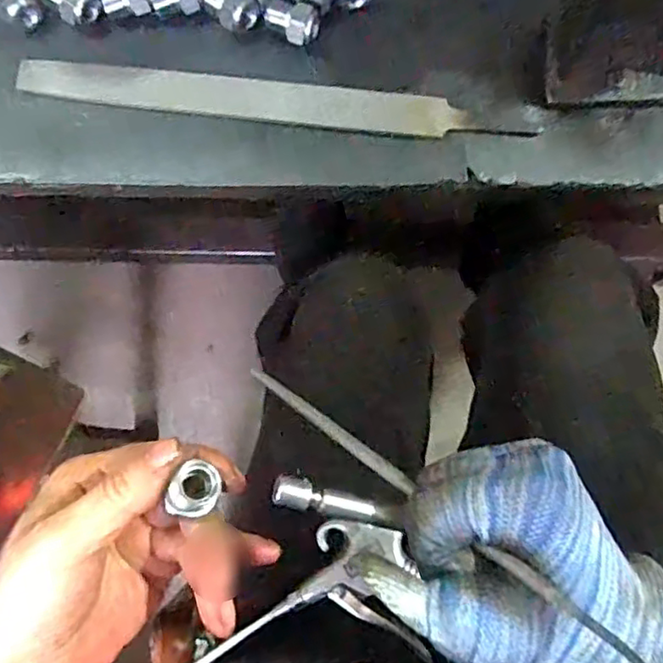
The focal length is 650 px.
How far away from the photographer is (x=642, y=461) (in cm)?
42.4

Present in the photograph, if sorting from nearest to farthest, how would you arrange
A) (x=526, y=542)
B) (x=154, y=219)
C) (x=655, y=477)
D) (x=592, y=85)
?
(x=526, y=542) → (x=592, y=85) → (x=655, y=477) → (x=154, y=219)

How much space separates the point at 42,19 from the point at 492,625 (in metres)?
0.399

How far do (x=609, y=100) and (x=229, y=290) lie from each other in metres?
0.709

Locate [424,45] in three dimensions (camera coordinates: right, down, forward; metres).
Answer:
(0.056, -0.175, 0.398)

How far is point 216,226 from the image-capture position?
85.9cm

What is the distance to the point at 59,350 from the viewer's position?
96.0 centimetres

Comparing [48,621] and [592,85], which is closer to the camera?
[48,621]

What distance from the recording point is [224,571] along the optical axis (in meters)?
0.264

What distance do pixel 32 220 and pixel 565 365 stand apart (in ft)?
2.304

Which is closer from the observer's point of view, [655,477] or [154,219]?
[655,477]

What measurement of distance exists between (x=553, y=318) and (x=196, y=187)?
252 millimetres

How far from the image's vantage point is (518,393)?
457 millimetres

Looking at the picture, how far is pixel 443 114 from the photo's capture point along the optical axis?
0.373m

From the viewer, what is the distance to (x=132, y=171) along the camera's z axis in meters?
0.384

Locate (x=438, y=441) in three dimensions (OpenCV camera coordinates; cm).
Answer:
(7.8, 8.1, 47.9)

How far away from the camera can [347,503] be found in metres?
0.249

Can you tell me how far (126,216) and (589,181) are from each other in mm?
653

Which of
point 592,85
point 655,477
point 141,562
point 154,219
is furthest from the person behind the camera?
point 154,219

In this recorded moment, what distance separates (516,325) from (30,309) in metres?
0.768

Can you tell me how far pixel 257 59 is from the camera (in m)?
0.395

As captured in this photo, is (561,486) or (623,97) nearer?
(561,486)

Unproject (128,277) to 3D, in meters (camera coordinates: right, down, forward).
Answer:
(-0.305, -0.082, 0.979)
